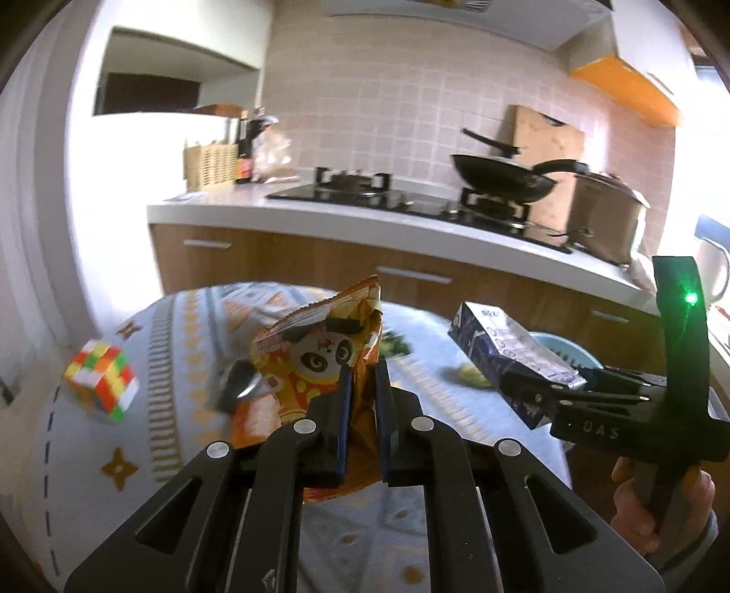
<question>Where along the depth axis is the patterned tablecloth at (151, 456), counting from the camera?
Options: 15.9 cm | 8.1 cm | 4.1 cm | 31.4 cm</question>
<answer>15.9 cm</answer>
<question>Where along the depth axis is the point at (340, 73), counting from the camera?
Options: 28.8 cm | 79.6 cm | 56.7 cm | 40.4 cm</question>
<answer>79.6 cm</answer>
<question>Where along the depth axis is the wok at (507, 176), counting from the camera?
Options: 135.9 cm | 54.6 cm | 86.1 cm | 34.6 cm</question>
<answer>54.6 cm</answer>
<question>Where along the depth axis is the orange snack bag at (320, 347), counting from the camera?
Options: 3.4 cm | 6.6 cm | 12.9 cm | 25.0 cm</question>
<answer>12.9 cm</answer>
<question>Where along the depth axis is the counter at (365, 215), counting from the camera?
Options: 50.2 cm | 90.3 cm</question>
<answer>50.2 cm</answer>
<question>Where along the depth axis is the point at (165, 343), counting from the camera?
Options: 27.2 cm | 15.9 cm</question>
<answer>27.2 cm</answer>
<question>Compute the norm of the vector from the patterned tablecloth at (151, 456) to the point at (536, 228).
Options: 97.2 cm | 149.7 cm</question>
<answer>97.2 cm</answer>
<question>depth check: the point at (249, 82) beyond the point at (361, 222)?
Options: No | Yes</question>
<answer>Yes</answer>
